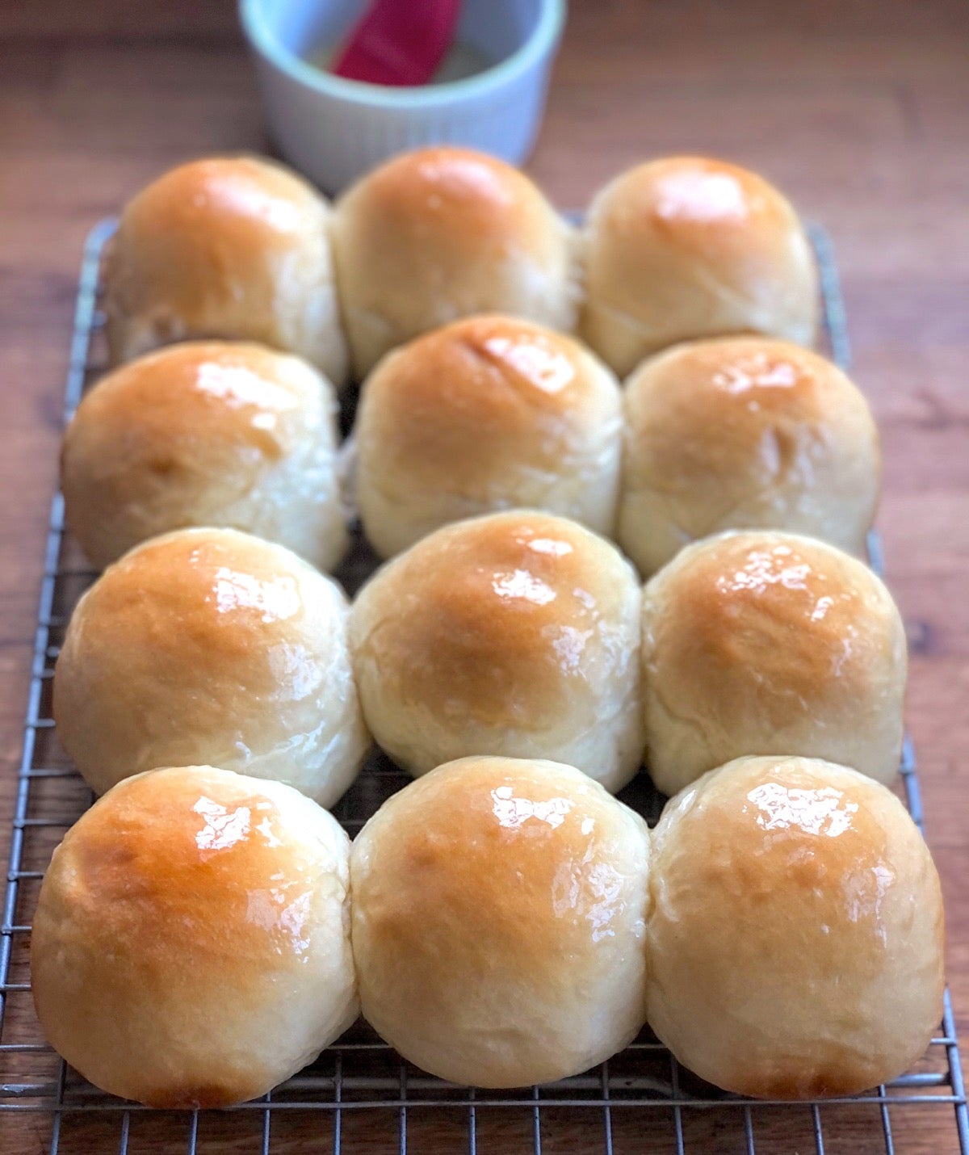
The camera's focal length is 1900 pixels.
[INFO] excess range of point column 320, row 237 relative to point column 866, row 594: 7.8 cm
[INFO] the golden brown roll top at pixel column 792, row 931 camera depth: 37.9 cm
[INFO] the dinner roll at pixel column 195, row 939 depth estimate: 37.7 cm
